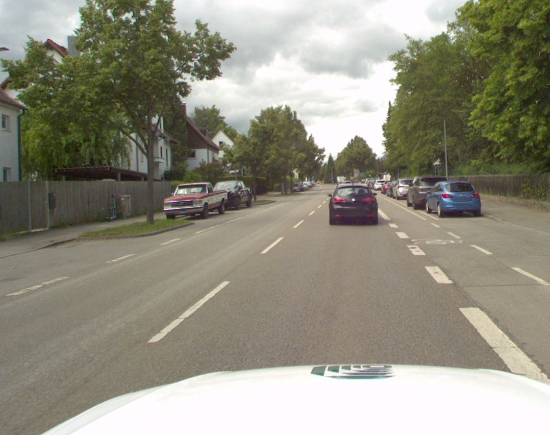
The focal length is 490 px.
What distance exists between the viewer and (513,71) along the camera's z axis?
57.6 ft

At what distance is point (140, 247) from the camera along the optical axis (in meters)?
14.2

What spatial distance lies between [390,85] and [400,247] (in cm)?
3733

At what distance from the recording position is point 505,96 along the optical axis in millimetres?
19685

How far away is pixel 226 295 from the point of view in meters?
7.03

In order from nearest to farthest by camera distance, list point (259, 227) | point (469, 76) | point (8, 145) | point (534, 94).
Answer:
point (259, 227) < point (534, 94) < point (8, 145) < point (469, 76)

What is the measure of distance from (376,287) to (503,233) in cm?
794

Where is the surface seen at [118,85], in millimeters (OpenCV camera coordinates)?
(-5565, -4844, 18839)

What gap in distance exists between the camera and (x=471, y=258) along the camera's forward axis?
29.9ft

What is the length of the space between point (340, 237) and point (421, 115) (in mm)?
31098

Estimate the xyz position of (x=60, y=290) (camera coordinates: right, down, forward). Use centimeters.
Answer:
(-326, 109, 847)

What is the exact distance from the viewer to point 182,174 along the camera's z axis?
43511mm

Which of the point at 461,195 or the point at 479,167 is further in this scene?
the point at 479,167

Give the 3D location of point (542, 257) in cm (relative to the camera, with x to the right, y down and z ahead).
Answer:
(521, 77, 902)

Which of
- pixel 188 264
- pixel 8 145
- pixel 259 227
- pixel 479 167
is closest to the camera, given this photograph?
pixel 188 264

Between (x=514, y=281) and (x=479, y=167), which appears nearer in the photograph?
(x=514, y=281)

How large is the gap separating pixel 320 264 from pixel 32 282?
505 cm

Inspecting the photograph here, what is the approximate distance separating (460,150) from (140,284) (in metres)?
34.7

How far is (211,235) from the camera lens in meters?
16.0

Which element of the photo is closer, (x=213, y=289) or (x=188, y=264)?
(x=213, y=289)

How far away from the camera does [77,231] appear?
20515 millimetres

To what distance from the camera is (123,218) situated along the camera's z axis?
2624cm

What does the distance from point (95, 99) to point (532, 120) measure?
53.4 ft
